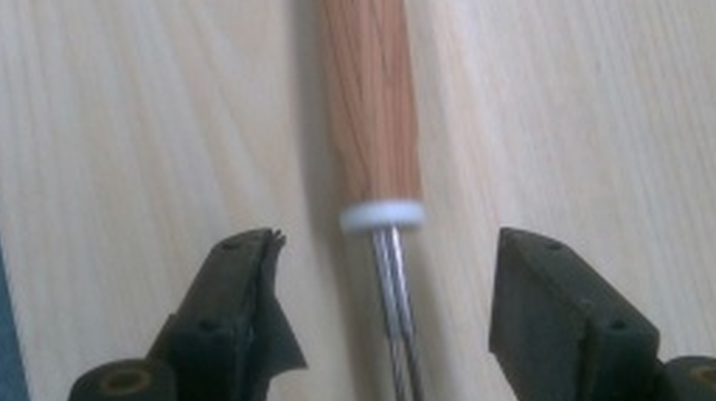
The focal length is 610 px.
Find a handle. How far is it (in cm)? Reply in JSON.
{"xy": [366, 51], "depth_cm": 12.8}
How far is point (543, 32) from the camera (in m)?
0.141
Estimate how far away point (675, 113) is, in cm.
14.0
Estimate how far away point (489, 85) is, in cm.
14.0
